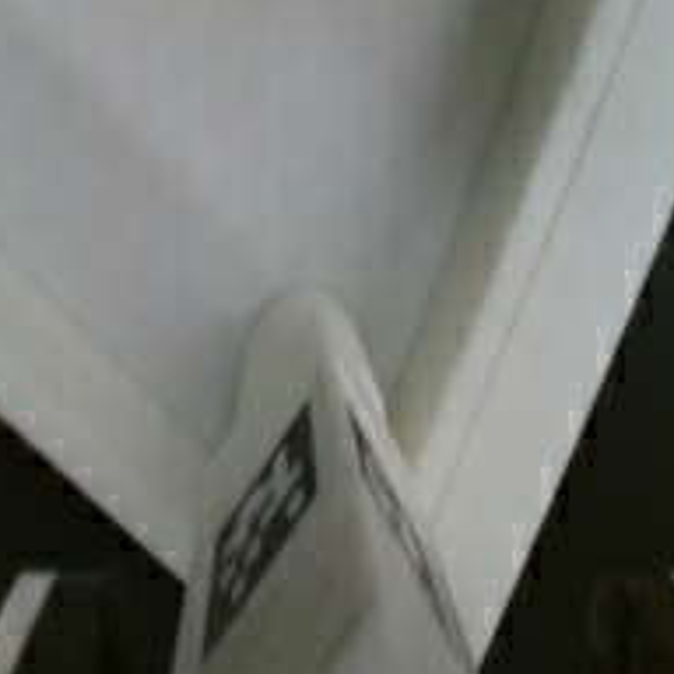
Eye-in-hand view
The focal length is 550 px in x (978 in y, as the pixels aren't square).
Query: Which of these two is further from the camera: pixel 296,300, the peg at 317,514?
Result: pixel 296,300
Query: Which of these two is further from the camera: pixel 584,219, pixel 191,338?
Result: pixel 191,338
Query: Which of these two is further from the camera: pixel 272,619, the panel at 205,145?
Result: panel at 205,145
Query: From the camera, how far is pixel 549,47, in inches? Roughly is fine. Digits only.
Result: 5
